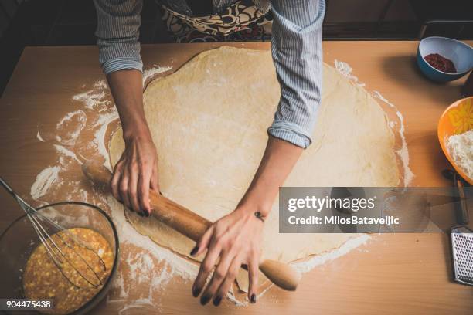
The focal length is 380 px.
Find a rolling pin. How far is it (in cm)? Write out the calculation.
Location: (192, 225)
Edge pixels: (82, 165), (297, 284)
Size in pixels = sqrt((297 - 82)^2 + (284 - 165)^2) = 246 px
Actual size: about 39.9 cm
Depth = focal length * actual size / size in pixels = 380 * 39.9 / 246 = 61.6 cm
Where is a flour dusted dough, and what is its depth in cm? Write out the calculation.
Location: (235, 142)
Edge pixels: (112, 137), (393, 151)
Size in pixels = sqrt((393 - 112)^2 + (151 - 137)^2) = 281 px
Actual size: about 55.3 cm
Depth = focal length * actual size / size in pixels = 380 * 55.3 / 281 = 74.8 cm
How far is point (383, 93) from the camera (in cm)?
78.1
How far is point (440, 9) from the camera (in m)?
1.034
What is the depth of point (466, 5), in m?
1.031
